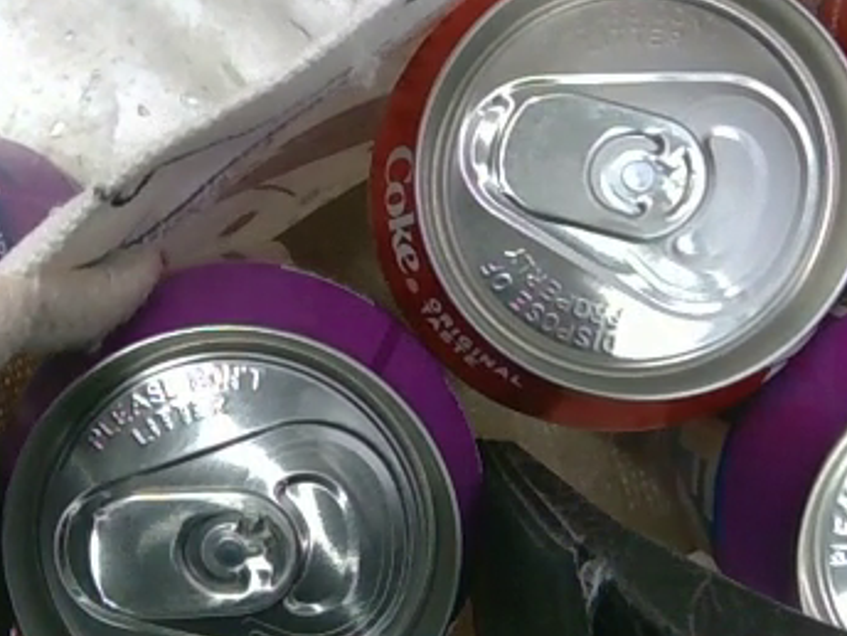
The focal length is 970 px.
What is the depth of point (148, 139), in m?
0.25
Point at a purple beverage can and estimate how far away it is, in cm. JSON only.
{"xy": [247, 479], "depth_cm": 11.4}
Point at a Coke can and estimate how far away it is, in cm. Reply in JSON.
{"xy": [624, 173], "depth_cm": 11.9}
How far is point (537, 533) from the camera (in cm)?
10.4
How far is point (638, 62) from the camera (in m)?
0.12
